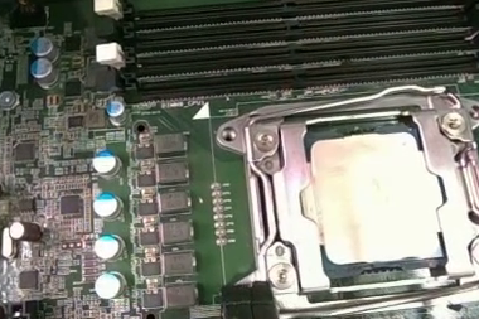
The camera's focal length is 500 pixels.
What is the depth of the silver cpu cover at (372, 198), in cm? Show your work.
Real size ≈ 7.4 cm
Endpoints: (358, 97), (388, 306)
Apparent size = √((388 − 358)² + (306 − 97)²) = 211 px
Depth = focal length × real size ÷ apparent size = 500 × 7.4 ÷ 211 = 17.5 cm
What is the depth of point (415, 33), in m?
0.198
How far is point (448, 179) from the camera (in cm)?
17.5
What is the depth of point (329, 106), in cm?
18.6
